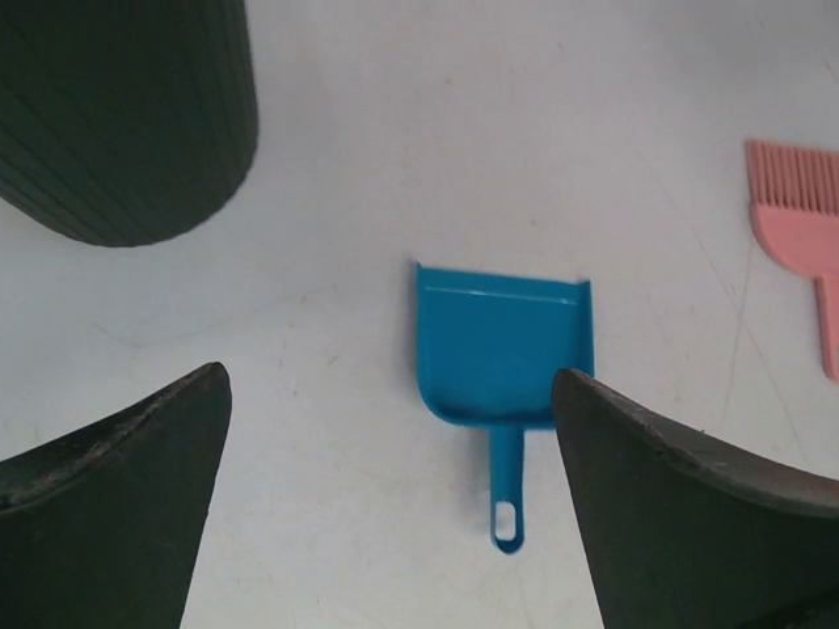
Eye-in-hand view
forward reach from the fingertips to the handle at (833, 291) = 20.2 centimetres
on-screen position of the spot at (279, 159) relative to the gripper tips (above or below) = above
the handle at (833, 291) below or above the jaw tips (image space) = above
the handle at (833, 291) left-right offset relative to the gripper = 33.6 centimetres to the right
